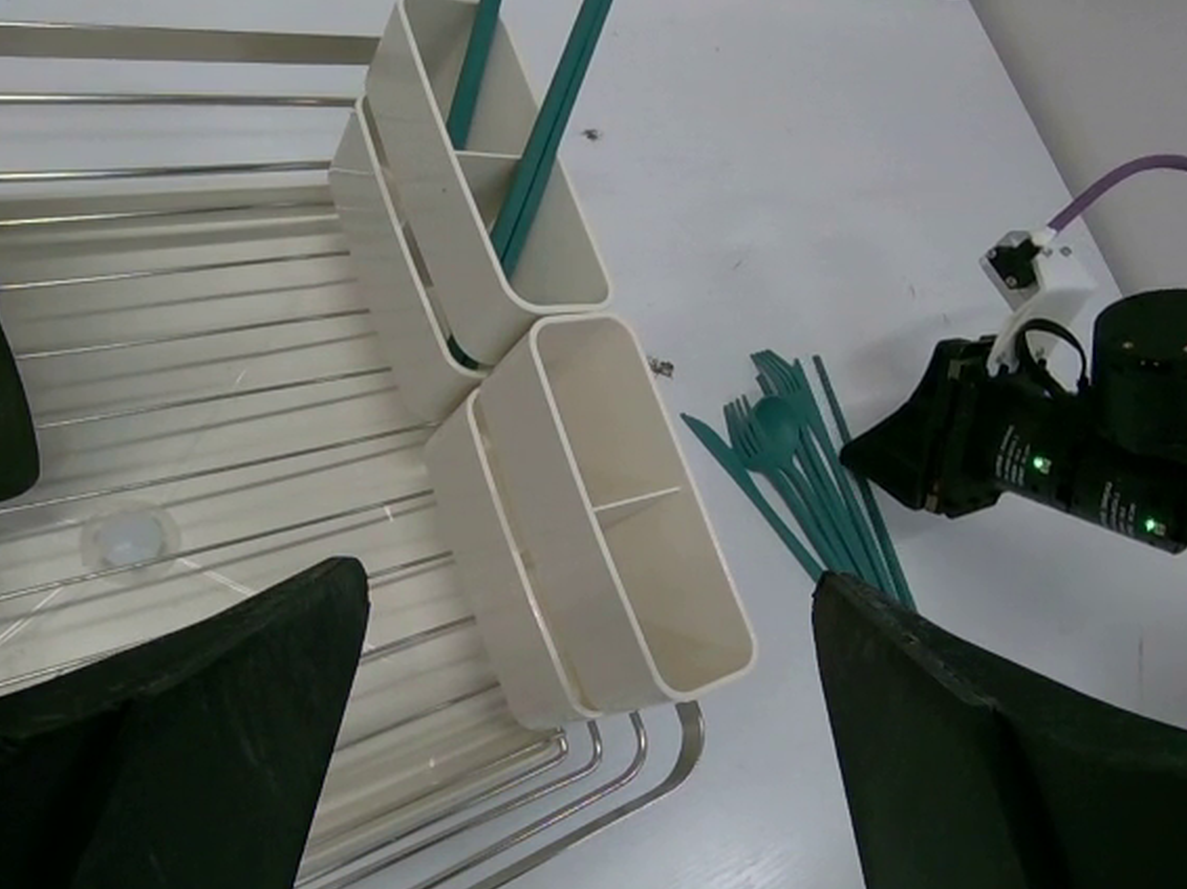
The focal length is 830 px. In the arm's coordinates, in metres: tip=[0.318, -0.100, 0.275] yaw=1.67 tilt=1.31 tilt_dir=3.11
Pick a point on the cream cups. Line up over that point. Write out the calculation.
Cream cups: at (642, 567)
Spot straight below the gripper: (358, 725)
Error right in the picture ≈ 0.074 m
Error up in the picture ≈ 0.047 m
Picture right, in the arm's axes = (cos(yaw), sin(yaw)) = (cos(1.67), sin(1.67)) = (-0.099, 0.995)
Picture up, in the arm's axes = (-sin(yaw), cos(yaw)) = (-0.995, -0.099)
Move = error right × picture right + error up × picture up = 0.074 × (-0.099, 0.995) + 0.047 × (-0.995, -0.099) = (-0.054, 0.069) m
Target = tip + move = (0.318, -0.100) + (-0.054, 0.069) = (0.264, -0.031) m
Distance to move = √((-0.054)² + 0.069²) = 0.088 m
Lined up to begin with (within 0.02 m)? 0.088 ≥ 0.02, so no
